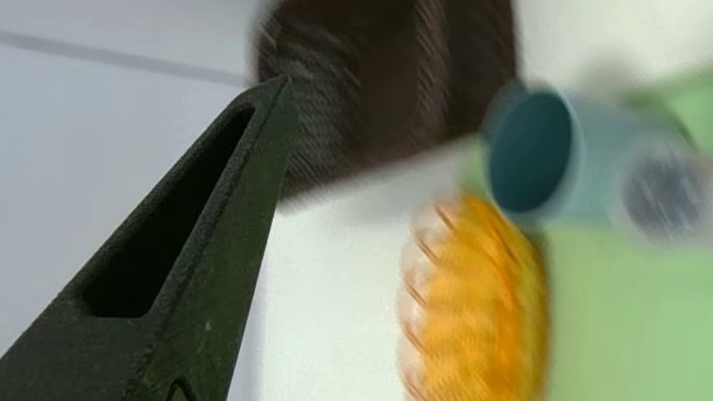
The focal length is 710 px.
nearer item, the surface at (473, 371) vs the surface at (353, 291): The surface at (473, 371)
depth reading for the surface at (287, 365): 817 mm
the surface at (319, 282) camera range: 774 mm
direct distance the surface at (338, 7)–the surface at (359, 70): 81 mm
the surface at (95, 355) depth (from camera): 76 mm
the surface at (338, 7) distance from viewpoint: 655 mm
